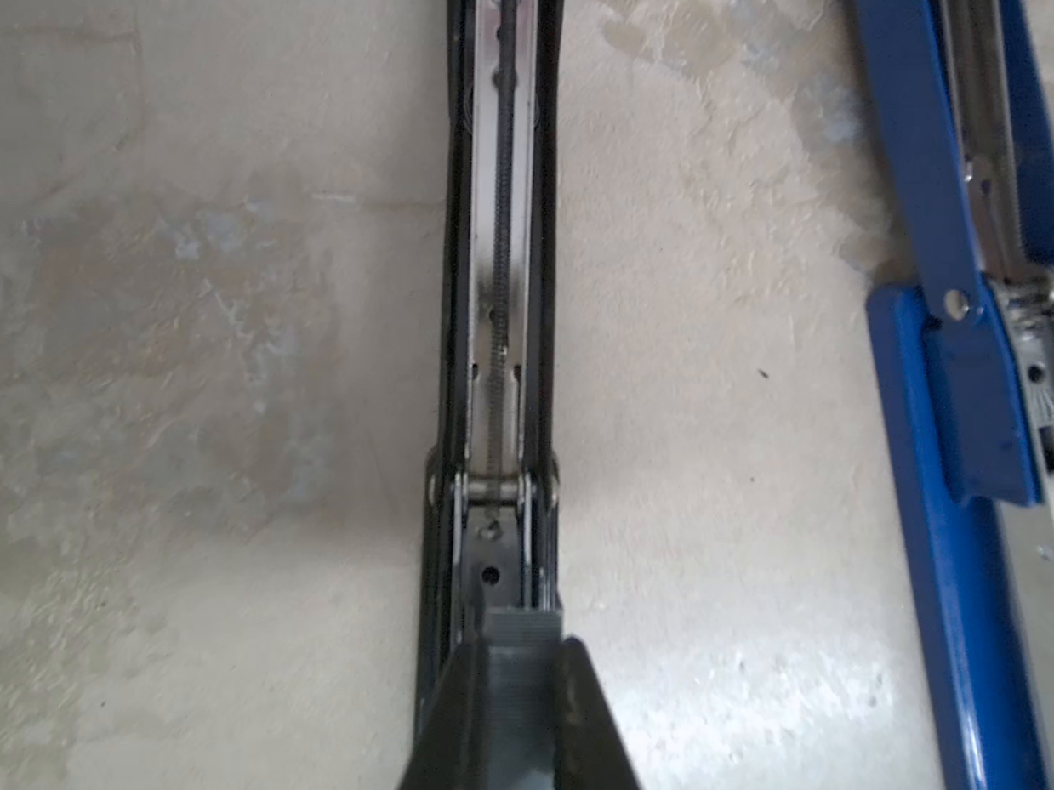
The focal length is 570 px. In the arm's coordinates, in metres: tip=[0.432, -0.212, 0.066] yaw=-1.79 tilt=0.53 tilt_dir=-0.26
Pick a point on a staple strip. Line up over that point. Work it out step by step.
Staple strip: pixel (521, 737)
Where the gripper would land: (511, 677)
Error right in the picture ≈ 0.001 m
Error up in the picture ≈ -0.006 m
Picture right, in the arm's axes = (cos(yaw), sin(yaw)) = (cos(-1.79), sin(-1.79)) = (-0.217, -0.976)
Picture up, in the arm's axes = (-sin(yaw), cos(yaw)) = (0.976, -0.217)
Move = error right × picture right + error up × picture up = 0.001 × (-0.217, -0.976) + (-0.006) × (0.976, -0.217) = (-0.006, 0.000) m
Target = tip + move = (0.432, -0.212) + (-0.006, 0.000) = (0.426, -0.212) m
Distance to move = √((-0.006)² + 0.000²) = 0.006 m
Lined up already (within 0.02 m)? 0.006 < 0.02, so yes
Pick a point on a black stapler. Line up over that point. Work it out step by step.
Black stapler: pixel (500, 208)
Where the gripper would land: (511, 677)
Error right in the picture ≈ -0.001 m
Error up in the picture ≈ 0.084 m
Picture right, in the arm's axes = (cos(yaw), sin(yaw)) = (cos(-1.79), sin(-1.79)) = (-0.217, -0.976)
Picture up, in the arm's axes = (-sin(yaw), cos(yaw)) = (0.976, -0.217)
Move = error right × picture right + error up × picture up = -0.001 × (-0.217, -0.976) + 0.084 × (0.976, -0.217) = (0.082, -0.017) m
Target = tip + move = (0.432, -0.212) + (0.082, -0.017) = (0.514, -0.229) m
Distance to move = √(0.082² + (-0.017)²) = 0.084 m
Lined up already (within 0.02 m)? 0.084 ≥ 0.02, so no
